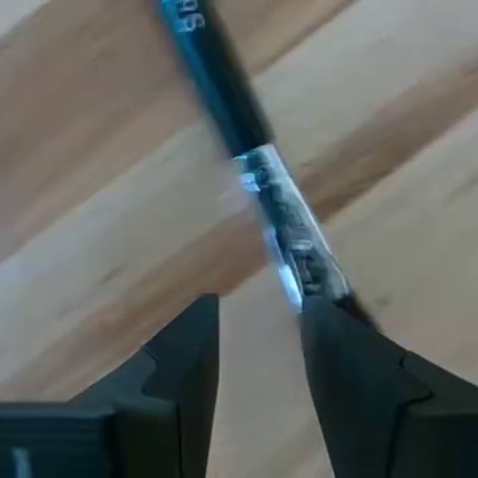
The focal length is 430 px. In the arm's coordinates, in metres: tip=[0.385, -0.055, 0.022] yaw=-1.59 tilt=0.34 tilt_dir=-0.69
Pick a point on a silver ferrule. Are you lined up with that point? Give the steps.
Silver ferrule: at (300, 254)
Where the gripper would land: (257, 310)
Error right in the image ≈ 0.011 m
Error up in the image ≈ 0.016 m
Image right, in the arm's axes = (cos(yaw), sin(yaw)) = (cos(-1.59), sin(-1.59)) = (-0.019, -1.000)
Image up, in the arm's axes = (-sin(yaw), cos(yaw)) = (1.000, -0.019)
Move = error right · image right + error up · image up = 0.011 · (-0.019, -1.000) + 0.016 · (1.000, -0.019) = (0.016, -0.011) m
New position = tip + move = (0.385, -0.055) + (0.016, -0.011) = (0.401, -0.066) m
Distance to move = √(0.016² + (-0.011)²) = 0.019 m
Lined up (within 0.02 m)? 0.019 < 0.02, so yes
